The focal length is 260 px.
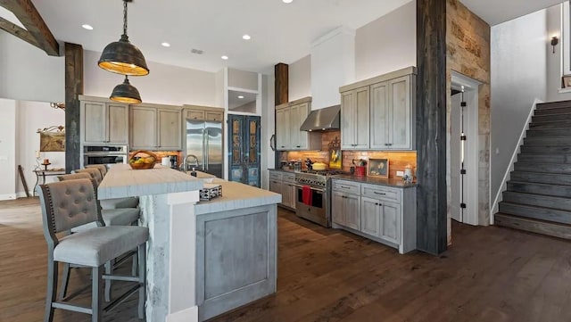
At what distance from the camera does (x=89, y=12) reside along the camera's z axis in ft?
14.5

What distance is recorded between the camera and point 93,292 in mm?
1771

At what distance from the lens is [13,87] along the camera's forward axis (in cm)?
571

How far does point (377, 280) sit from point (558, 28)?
29.8 feet

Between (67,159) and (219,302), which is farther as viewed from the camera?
(67,159)

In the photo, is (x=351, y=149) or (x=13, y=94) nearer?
(x=351, y=149)

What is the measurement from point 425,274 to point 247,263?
209cm

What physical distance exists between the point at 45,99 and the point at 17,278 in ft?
15.4

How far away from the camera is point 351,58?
16.8 ft

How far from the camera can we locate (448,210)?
377 centimetres

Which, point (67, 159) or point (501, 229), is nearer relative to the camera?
point (501, 229)

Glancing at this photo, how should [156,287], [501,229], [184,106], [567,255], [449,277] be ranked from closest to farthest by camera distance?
1. [156,287]
2. [449,277]
3. [567,255]
4. [501,229]
5. [184,106]

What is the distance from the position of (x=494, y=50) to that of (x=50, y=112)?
39.5 feet

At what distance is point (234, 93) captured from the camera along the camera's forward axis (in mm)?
7621

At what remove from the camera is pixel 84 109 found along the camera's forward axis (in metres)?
5.72

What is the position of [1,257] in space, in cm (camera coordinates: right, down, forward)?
(-374, 127, 346)

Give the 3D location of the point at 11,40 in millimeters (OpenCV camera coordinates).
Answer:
(-6006, -2637, 5758)

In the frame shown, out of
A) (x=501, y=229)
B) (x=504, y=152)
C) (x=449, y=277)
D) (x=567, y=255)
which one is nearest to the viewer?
(x=449, y=277)

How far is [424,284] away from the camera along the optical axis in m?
2.79

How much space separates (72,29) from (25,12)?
1.18 metres

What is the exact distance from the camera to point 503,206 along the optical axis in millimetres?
5141

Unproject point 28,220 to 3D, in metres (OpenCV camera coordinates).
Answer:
(-5.18, 1.20, 5.30)

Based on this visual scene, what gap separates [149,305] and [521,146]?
7767 mm
